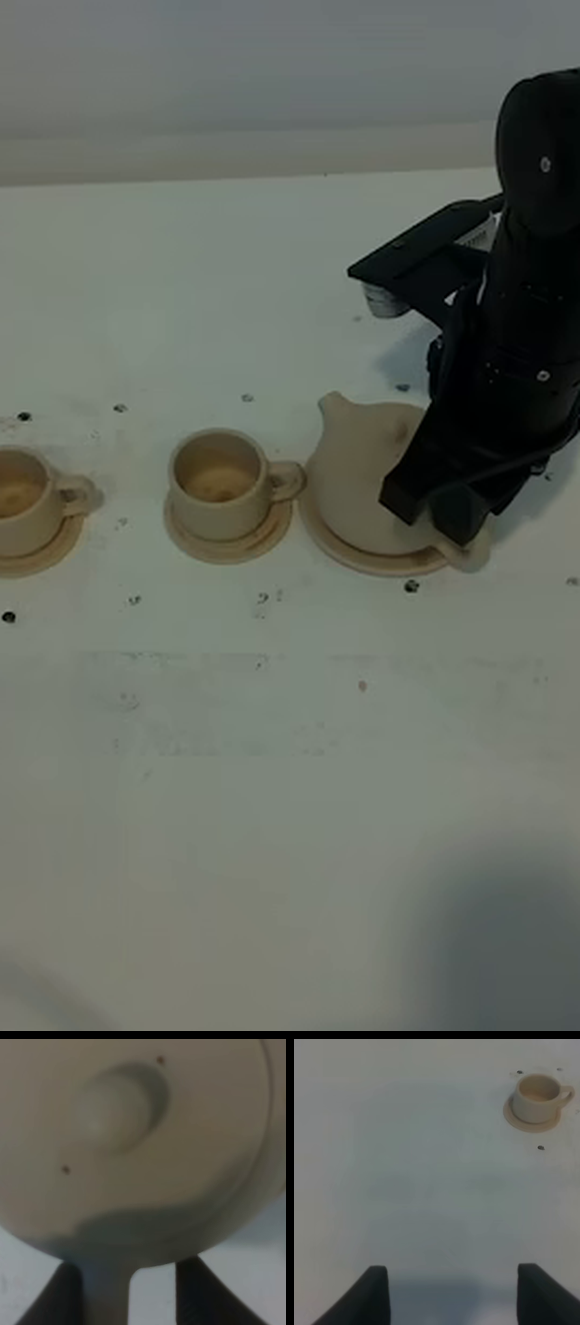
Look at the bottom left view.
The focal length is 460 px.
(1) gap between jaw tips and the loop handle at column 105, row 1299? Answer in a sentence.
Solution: The loop handle at column 105, row 1299 lies roughly 1.4 centimetres from the fingertips.
